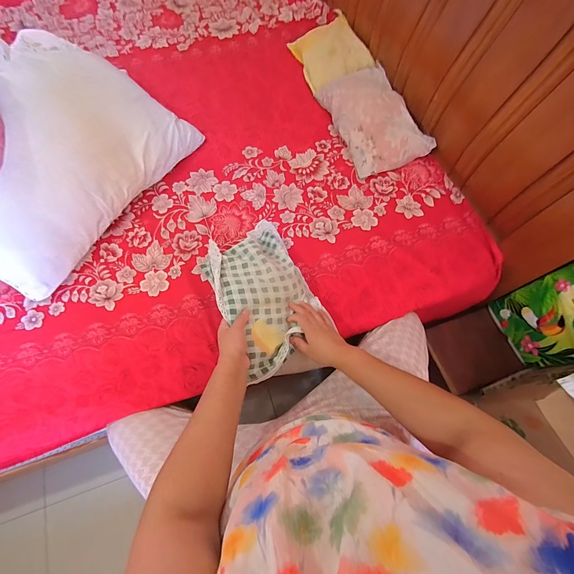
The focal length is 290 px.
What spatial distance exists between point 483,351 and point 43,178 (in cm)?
118.1

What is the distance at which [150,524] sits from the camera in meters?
0.317

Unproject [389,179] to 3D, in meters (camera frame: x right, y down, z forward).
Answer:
(0.305, -0.318, 0.854)

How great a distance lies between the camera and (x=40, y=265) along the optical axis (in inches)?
25.59

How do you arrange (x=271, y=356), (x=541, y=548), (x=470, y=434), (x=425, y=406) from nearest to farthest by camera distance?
(x=541, y=548) → (x=470, y=434) → (x=425, y=406) → (x=271, y=356)

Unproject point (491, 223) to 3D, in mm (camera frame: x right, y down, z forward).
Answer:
(545, -169, 768)

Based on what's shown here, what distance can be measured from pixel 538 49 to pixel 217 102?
82.5 centimetres

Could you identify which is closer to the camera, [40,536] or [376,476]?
[376,476]

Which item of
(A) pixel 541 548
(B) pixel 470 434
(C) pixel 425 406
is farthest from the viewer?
(C) pixel 425 406

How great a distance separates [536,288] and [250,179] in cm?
79.4

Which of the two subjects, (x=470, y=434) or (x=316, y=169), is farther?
(x=316, y=169)

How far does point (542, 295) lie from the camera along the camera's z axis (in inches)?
27.02

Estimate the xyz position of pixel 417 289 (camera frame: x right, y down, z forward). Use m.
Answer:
(0.326, 0.006, 0.721)

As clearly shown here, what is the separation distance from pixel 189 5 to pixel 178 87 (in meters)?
0.515

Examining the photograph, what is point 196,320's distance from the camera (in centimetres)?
68.3

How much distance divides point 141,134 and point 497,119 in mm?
876

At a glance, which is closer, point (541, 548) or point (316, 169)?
point (541, 548)

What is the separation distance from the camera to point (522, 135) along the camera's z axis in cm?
64.5

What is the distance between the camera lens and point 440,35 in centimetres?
73.7

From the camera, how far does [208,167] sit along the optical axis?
864 mm

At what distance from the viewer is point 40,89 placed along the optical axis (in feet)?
2.069

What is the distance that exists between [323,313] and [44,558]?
1155 mm

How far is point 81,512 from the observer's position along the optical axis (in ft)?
3.300
